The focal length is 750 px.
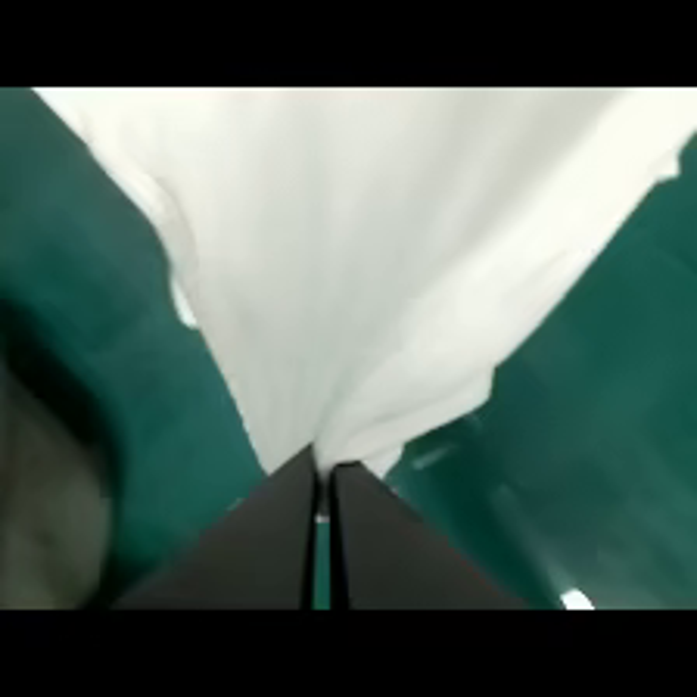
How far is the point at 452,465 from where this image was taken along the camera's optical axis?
0.958 feet

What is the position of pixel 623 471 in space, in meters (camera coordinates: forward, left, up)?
(0.291, -0.117, -0.043)

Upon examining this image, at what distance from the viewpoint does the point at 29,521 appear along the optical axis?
0.25 metres

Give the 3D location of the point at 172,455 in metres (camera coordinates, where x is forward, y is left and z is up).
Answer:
(0.296, 0.060, -0.038)

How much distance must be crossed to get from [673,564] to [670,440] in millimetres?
56

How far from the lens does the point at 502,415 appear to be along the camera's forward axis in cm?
28.6

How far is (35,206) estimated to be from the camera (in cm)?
26.7

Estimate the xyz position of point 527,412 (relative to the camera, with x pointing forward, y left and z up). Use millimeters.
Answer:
(284, -77, -20)

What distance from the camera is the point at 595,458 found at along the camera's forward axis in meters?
0.29

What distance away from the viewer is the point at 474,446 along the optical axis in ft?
0.95

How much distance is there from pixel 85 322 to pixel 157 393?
0.04 m

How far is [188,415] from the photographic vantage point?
0.951 feet

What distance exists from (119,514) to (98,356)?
6.7cm

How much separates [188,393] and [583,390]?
0.491ft

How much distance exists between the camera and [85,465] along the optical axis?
0.933ft

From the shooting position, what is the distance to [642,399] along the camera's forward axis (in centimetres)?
28.2

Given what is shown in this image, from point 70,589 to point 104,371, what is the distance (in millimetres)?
81
